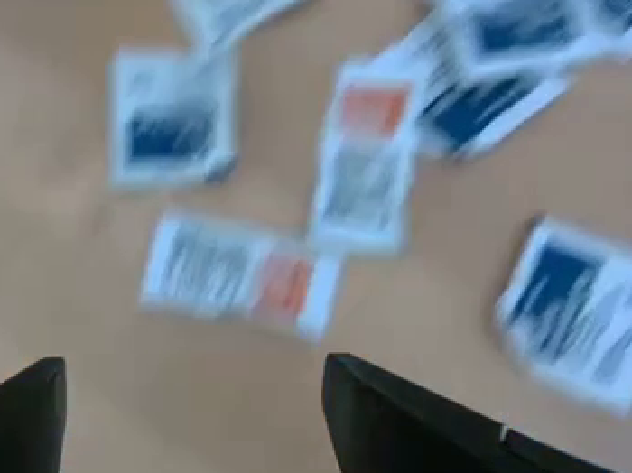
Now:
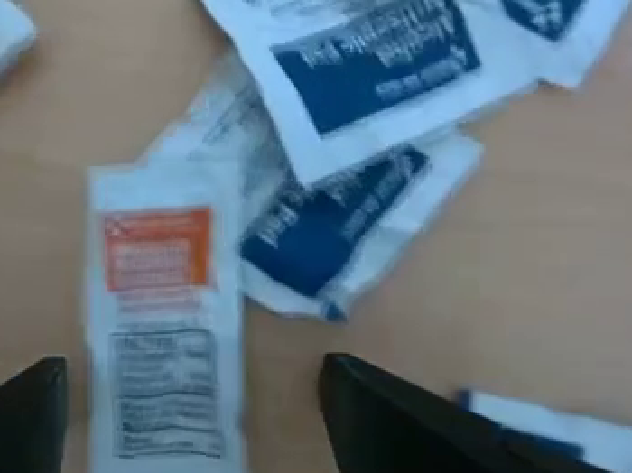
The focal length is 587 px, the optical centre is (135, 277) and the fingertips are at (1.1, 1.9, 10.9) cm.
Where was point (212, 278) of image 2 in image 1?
[396, 132]
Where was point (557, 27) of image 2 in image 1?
[631, 20]
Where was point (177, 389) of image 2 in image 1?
[365, 188]
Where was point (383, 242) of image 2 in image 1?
[504, 123]
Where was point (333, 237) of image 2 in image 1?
[468, 124]
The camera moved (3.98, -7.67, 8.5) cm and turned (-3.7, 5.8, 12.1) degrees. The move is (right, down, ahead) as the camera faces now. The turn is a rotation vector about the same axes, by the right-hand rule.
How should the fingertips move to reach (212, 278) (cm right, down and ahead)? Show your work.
In image 1: (396, 132)
Lens distortion: small
Corrected for the turn = (396, 132) rotated by (3.7, -5.8, -12.1) degrees = (294, 52)
Parallax in y = 52 - 278 = -226 px
Pixels from centre = 52 - 277 = -225 px
Depth = (focal length · move down - pixels from centre · move ahead) / parallax = (587 · (-7.67) - (-225) · 8.5) / (-226) = (-4502.29 - (-1912.5)) / (-226) = -2589.79 / (-226) = 11.5 cm
Right of the camera = (x - centre x) · depth / focal length = (212 - 135) · 11.5 / 587 = 1.5 cm
Down from the camera = (y - centre y) · depth / focal length = (278 - 277) · 11.5 / 587 = 0.0 cm
Offset = (right, down, depth) - fingertips = (1.5, 0.0, 11.5) - (1.1, 1.9, 10.9) = (0.4, -1.9, 0.6) cm
Would closing now pinch that exact spot? maybe
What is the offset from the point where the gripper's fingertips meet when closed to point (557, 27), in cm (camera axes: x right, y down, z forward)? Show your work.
In image 1: (631, 20)
Lens distortion: small
Corrected for the turn = (631, 20) rotated by (3.7, -5.8, -12.1) degrees = (488, -96)
Parallax in y = -96 - 27 = -123 px
Pixels from centre = -96 - 277 = -373 px
Depth = (focal length · move down - pixels from centre · move ahead) / parallax = (587 · (-7.67) - (-373) · 8.5) / (-123) = (-4502.29 - (-3170.5)) / (-123) = -1331.79 / (-123) = 10.8 cm
Right of the camera ≈ 7.9 cm
Down from the camera ≈ -4.7 cm
Offset = (right, down, depth) - fingertips = (7.9, -4.7, 10.8) - (1.1, 1.9, 10.9) = (6.8, -6.6, -0.1) cm
Would closing now pinch that exact spot? no
